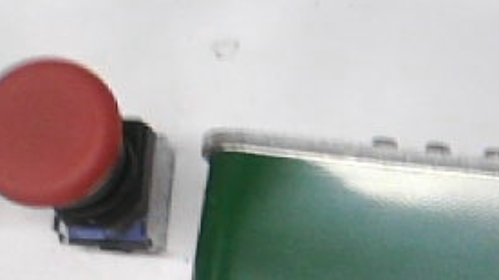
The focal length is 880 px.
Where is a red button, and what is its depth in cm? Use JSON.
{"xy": [47, 121], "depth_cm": 22.3}
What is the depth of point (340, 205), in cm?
21.5
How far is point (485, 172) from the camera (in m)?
0.213
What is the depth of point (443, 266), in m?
0.211
